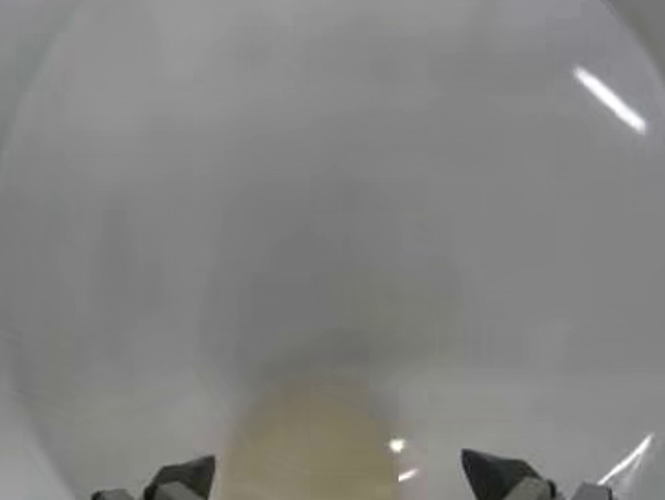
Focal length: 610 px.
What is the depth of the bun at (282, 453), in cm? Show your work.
Physical span ≈ 8.0 cm
Edge pixels: (221, 453), (394, 453)
Span in pixels = 394 - 221 = 173 px
Distance from the camera = focal length * physical span / span in pixels = 610 * 8.0 / 173 = 28.2 cm
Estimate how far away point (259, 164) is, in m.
0.26
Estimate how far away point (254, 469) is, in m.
0.28
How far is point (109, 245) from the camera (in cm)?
25.7
